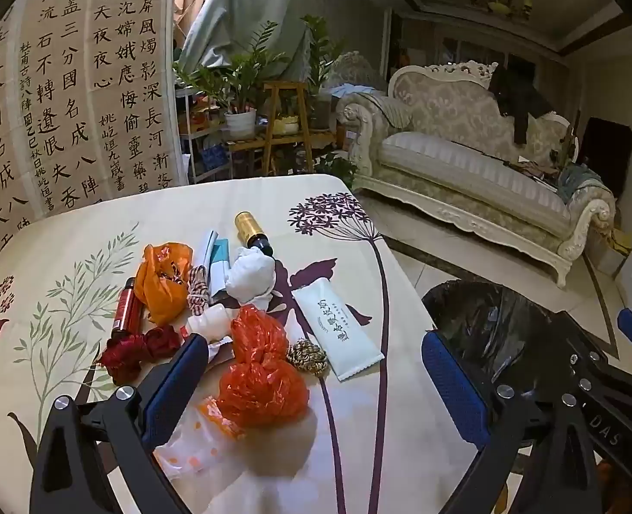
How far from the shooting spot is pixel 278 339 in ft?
0.545

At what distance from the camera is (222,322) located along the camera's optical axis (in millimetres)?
180

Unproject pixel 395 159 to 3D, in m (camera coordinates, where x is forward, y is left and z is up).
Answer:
(1.417, -0.458, 0.568)

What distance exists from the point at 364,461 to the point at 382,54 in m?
5.146

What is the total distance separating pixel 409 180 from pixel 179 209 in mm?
1401

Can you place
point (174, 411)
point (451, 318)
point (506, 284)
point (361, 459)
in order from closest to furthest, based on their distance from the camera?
point (174, 411), point (361, 459), point (451, 318), point (506, 284)

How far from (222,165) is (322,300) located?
1.414 meters

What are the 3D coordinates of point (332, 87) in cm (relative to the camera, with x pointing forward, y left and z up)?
(246.8, -18.3, 184.6)

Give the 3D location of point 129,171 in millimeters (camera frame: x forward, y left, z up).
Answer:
(788, 707, 329)

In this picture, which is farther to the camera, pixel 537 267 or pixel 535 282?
pixel 537 267

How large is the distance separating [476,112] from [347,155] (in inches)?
42.09

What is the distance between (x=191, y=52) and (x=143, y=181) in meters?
0.661

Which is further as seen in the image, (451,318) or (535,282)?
(535,282)

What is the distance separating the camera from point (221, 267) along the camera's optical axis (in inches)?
9.54

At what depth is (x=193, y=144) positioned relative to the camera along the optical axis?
119.3 centimetres

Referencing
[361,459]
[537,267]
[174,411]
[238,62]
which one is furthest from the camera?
[537,267]

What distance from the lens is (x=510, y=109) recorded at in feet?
4.255

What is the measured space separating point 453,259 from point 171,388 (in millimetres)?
1458

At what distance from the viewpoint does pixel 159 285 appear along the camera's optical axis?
18.2 cm

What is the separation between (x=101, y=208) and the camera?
0.360 meters

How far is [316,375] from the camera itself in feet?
0.563

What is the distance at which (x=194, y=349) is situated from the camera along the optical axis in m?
0.094
